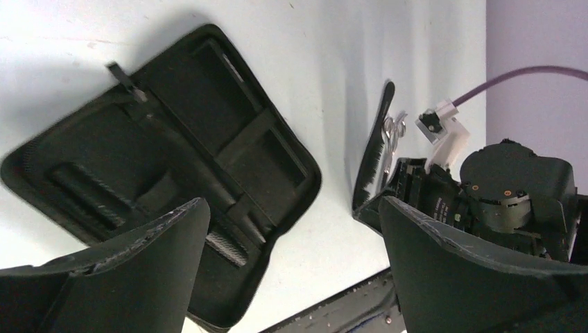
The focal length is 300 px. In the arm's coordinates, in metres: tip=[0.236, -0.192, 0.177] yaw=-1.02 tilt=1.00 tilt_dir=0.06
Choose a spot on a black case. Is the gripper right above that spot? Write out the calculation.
Black case: at (133, 156)
Where the gripper would land: (193, 183)
Offset right in the picture ≈ -0.050 m
Offset up in the picture ≈ 0.025 m
Picture right, in the arm's axes = (cos(yaw), sin(yaw)) = (cos(-1.02), sin(-1.02)) = (0.523, -0.852)
Picture up, in the arm's axes = (-sin(yaw), cos(yaw)) = (0.852, 0.523)
Move = offset right × picture right + offset up × picture up = -0.050 × (0.523, -0.852) + 0.025 × (0.852, 0.523) = (-0.005, 0.056) m
New position = tip + move = (0.236, -0.192) + (-0.005, 0.056) = (0.231, -0.136) m
Length of the move = √((-0.005)² + 0.056²) = 0.056 m
Lined up (within 0.02 m)? 0.056 ≥ 0.02, so no
